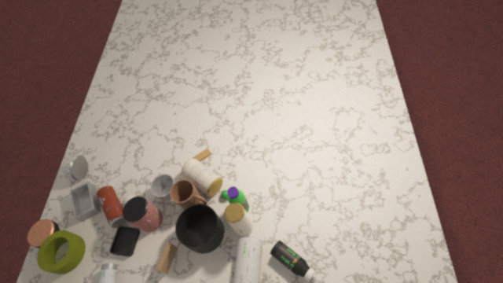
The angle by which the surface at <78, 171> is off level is 90 deg.
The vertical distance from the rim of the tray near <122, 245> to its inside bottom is 1.1 centimeters.
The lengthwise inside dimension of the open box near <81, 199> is 9.3 centimeters.
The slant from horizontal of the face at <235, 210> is 0 deg.
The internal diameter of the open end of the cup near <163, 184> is 6.9 centimeters.
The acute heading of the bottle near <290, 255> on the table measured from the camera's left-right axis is 40 deg.
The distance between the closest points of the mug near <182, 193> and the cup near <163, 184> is 1.5 centimeters.
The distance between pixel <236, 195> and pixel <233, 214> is 5.5 centimeters.
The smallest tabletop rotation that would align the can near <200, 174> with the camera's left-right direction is 39 deg.
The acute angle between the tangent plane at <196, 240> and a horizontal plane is 0 deg.
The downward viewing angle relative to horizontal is 57 deg.
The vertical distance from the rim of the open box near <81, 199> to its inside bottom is 3.1 centimeters.
